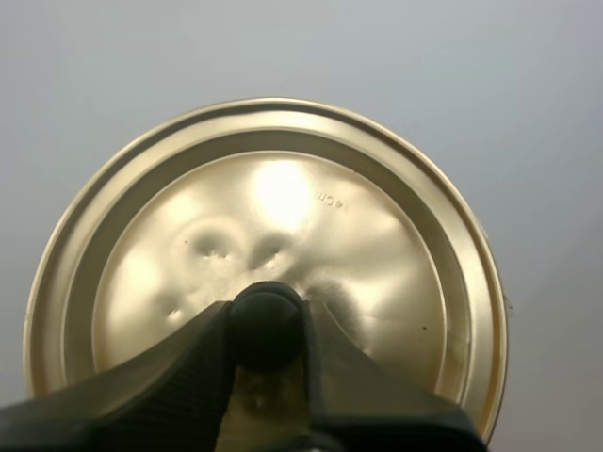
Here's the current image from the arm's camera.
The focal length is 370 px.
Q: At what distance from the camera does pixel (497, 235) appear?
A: 16.2 inches.
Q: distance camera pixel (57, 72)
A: 13.4 inches.
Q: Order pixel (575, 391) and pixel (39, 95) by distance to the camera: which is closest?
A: Pixel (39, 95).
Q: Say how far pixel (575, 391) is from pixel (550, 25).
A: 17.8 inches.
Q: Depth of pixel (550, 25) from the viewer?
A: 15.4 inches.
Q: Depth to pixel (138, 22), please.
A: 13.7 inches.
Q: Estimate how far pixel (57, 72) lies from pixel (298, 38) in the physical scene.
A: 9.1 inches.
